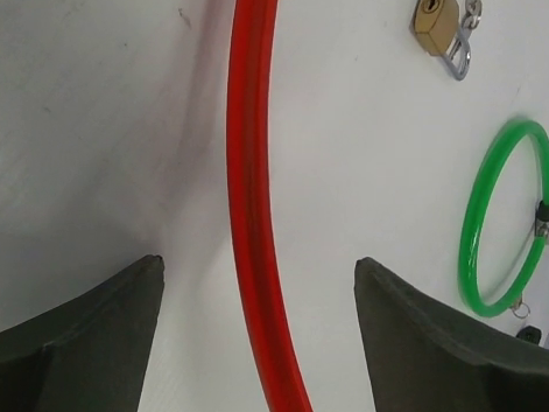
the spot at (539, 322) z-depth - 0.69 m
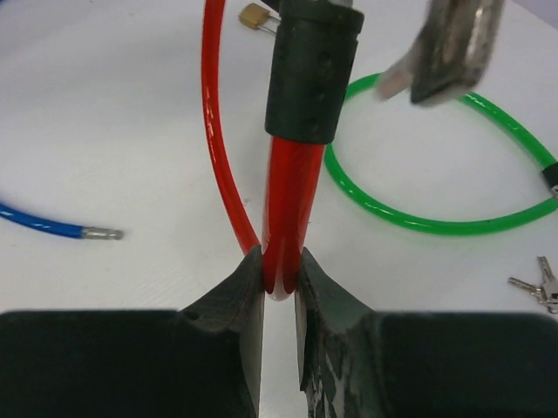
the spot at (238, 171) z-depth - 0.33 m
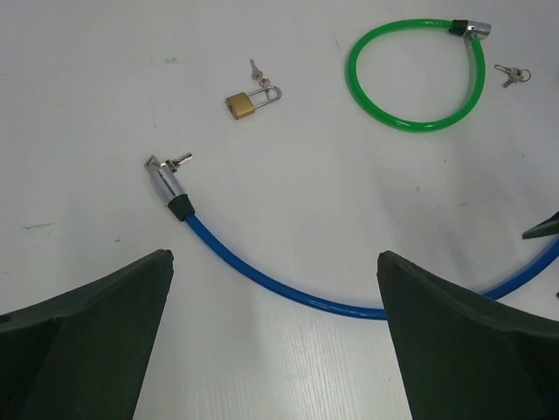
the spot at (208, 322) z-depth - 0.34 m
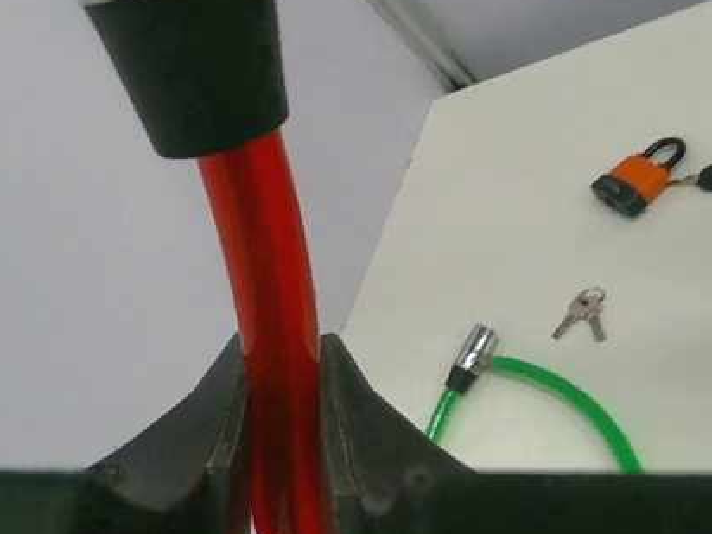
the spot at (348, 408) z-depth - 0.10 m
